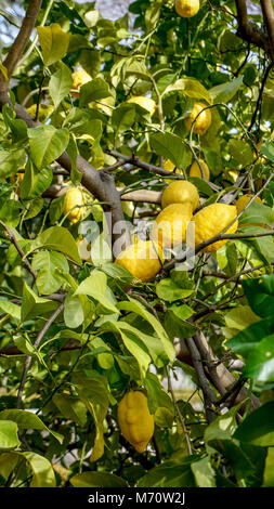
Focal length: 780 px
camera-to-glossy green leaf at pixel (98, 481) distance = 105 cm.
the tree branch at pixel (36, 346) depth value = 109 cm.
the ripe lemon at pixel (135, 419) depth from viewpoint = 120 cm.
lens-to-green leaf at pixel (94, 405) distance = 110 cm.
